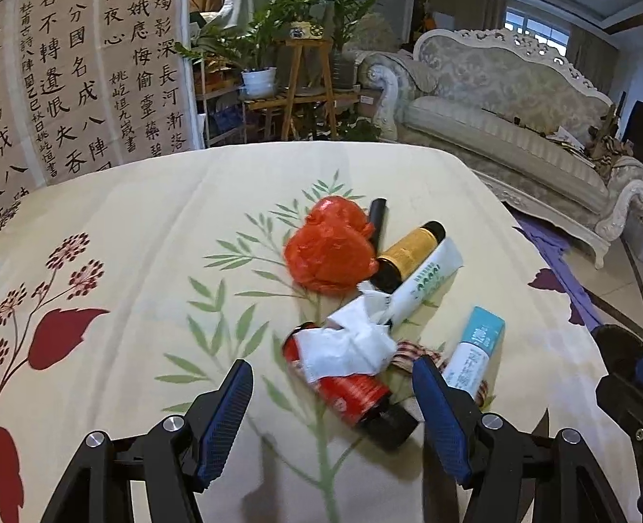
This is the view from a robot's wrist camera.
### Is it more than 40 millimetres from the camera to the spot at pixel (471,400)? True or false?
true

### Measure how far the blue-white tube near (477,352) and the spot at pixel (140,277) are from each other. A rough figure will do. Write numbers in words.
two hundred twenty-two millimetres

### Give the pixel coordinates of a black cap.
(391,427)

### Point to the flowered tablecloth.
(112,237)

